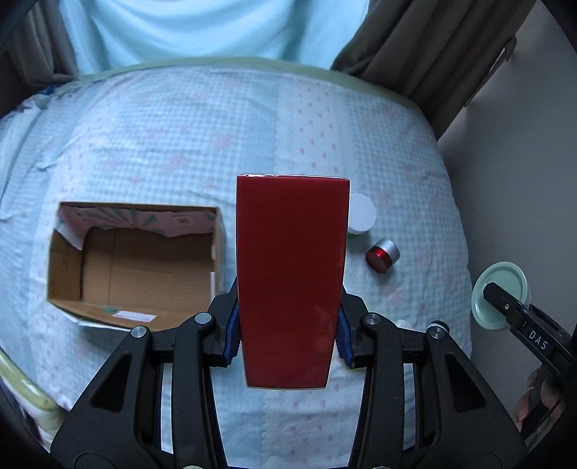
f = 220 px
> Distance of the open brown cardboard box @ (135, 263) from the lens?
approx. 33.9 centimetres
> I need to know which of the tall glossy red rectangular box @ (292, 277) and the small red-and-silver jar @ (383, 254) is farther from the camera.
the small red-and-silver jar
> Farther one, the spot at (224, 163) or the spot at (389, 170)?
the spot at (389, 170)
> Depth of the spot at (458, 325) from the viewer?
approx. 42.3 centimetres
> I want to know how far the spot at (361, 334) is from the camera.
approx. 8.6 centimetres
